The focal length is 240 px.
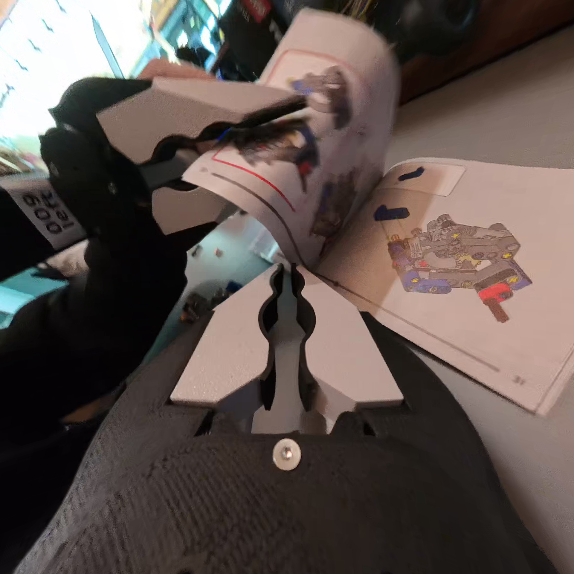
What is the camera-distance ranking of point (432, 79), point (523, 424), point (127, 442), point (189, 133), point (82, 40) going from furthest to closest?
point (82, 40)
point (432, 79)
point (189, 133)
point (523, 424)
point (127, 442)

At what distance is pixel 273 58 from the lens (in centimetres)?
12.8

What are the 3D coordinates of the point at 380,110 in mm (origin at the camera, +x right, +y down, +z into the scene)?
(52, -97, 133)

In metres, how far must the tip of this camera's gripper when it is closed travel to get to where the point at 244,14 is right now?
0.219

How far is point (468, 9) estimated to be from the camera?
148 mm

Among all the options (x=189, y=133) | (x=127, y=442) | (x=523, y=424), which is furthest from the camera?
(x=189, y=133)

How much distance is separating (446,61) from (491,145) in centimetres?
9.0

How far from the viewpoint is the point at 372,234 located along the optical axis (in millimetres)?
174

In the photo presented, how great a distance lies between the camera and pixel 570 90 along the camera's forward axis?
0.126m

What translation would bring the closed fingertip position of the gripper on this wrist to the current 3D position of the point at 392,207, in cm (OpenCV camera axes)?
(7.4, -4.2, 1.7)

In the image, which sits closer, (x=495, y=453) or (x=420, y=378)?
(x=420, y=378)

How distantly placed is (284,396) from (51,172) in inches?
7.98

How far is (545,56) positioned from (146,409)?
26.7 cm

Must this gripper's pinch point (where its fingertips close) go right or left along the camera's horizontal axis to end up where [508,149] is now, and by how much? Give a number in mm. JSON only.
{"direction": "right", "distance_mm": 121}

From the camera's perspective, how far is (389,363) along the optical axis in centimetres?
7.4

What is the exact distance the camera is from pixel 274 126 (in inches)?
4.38

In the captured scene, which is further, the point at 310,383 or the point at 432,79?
the point at 432,79

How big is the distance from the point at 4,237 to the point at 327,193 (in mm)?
163

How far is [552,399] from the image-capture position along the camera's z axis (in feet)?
0.284

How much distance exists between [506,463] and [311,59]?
0.190 metres

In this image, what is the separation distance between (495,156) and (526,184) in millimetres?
26

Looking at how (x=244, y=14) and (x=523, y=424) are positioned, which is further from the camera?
(x=244, y=14)

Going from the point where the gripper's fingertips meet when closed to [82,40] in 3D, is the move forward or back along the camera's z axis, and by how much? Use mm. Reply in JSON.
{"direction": "forward", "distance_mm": 3565}

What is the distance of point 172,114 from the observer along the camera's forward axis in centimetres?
10.6

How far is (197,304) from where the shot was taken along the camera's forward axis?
20.2 centimetres

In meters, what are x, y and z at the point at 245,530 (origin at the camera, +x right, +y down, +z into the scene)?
(-0.007, 0.041, 0.040)

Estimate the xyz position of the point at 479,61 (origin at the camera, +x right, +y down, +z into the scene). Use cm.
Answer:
(13.5, -15.7, 16.8)
